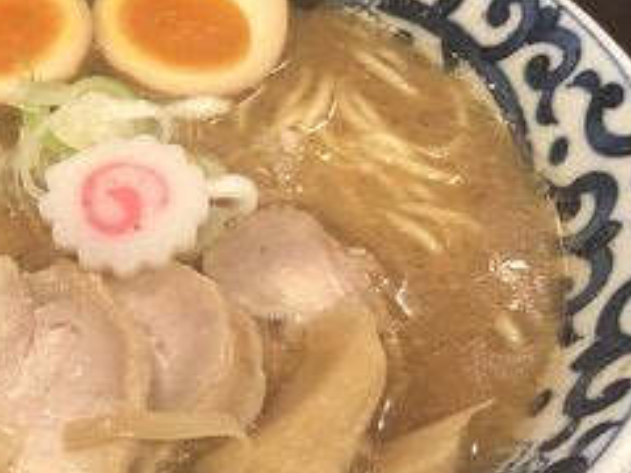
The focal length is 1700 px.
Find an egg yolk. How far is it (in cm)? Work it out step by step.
Position in the image: (185, 22)
Endpoints: (124, 3), (251, 40)
Size in pixels = sqrt((251 - 124)^2 + (40 - 3)^2) = 132 px
Real size: about 3.2 cm
Depth = focal length * real size / size in pixels = 1700 * 3.2 / 132 = 41.2 cm
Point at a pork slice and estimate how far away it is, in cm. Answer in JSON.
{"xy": [22, 371], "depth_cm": 33.3}
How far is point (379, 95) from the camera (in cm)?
40.9
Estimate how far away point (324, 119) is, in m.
0.41
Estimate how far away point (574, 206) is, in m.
0.36
